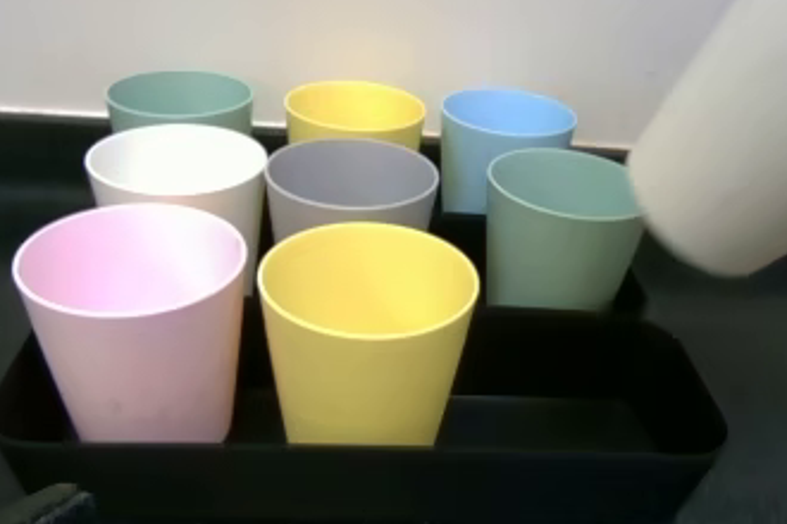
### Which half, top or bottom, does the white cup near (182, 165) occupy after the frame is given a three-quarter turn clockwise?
bottom

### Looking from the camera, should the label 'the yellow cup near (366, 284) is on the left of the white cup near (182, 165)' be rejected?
yes

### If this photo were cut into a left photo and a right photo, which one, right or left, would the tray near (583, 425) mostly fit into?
right

